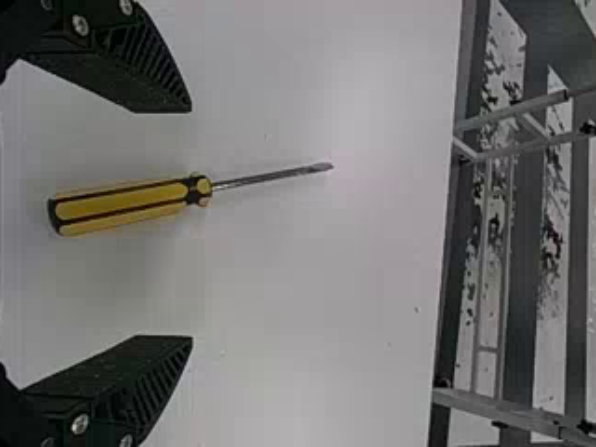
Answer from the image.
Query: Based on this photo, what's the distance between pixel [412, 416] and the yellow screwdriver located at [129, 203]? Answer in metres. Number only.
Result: 0.29
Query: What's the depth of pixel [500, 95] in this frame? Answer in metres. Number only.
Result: 2.04
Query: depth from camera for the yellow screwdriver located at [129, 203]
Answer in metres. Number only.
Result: 0.21
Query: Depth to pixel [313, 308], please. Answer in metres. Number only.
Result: 0.30
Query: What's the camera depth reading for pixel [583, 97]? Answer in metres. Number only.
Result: 2.84
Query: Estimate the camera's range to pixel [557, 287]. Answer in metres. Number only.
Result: 2.24
